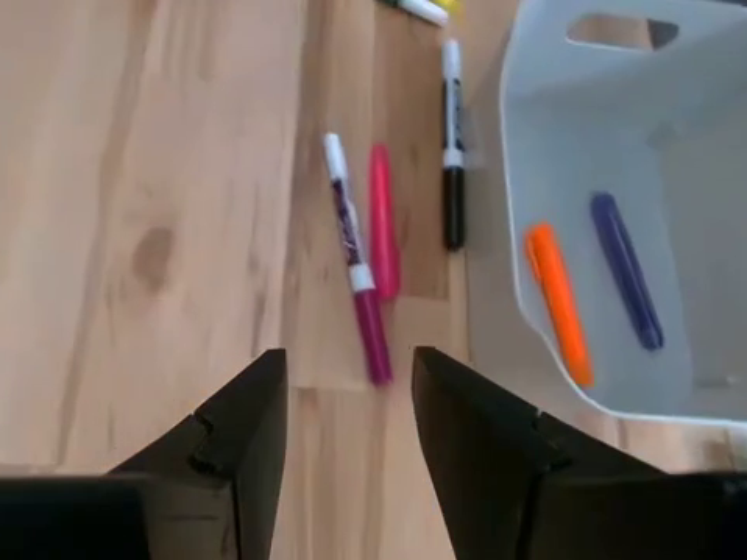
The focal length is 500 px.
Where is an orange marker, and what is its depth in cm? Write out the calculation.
Position in the image: (559, 304)
Edge pixels: (534, 225), (585, 387)
Apparent size = √((585 - 534)² + (387 - 225)²) = 170 px
Physical size ≈ 8.8 cm
Depth = focal length × physical size / apparent size = 500 × 8.8 / 170 = 25.9 cm
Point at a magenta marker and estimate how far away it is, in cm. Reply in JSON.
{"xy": [356, 267], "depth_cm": 25.2}
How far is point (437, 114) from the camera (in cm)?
29.8
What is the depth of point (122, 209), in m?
0.255
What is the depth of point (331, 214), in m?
0.269
